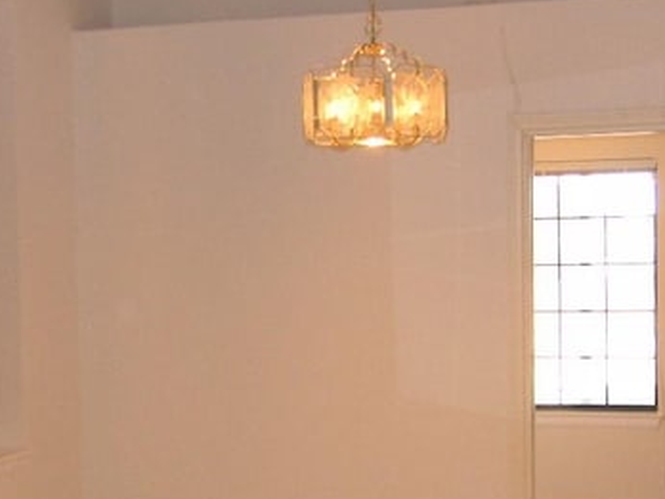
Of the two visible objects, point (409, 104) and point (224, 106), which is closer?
point (409, 104)

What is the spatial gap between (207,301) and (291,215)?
53 cm

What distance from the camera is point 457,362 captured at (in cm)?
494

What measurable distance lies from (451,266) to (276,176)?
85 cm

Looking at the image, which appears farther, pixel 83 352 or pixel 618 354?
pixel 618 354

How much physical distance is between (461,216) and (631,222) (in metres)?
2.78

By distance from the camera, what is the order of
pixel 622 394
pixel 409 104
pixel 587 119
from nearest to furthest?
1. pixel 409 104
2. pixel 587 119
3. pixel 622 394

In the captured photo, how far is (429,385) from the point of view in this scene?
4.96 meters

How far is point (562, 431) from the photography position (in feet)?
24.0

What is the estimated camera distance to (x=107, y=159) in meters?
5.34

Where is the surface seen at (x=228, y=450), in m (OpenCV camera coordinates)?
(-0.46, 0.88, 5.18)

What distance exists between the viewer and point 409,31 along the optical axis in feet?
16.5

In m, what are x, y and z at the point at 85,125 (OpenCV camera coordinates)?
(-1.11, -0.55, 5.36)

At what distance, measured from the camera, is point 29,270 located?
4.97 m

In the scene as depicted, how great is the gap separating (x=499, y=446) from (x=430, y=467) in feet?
1.00

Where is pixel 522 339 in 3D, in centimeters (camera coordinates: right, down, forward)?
(78, 37, 489)

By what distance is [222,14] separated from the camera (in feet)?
18.7

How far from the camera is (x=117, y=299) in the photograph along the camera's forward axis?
5.32 meters

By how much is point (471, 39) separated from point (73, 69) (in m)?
1.78

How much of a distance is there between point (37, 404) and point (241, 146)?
1.41 m

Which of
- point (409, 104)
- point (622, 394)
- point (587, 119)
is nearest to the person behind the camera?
point (409, 104)

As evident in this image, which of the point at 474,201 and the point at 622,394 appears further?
the point at 622,394

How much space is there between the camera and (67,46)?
17.6 feet
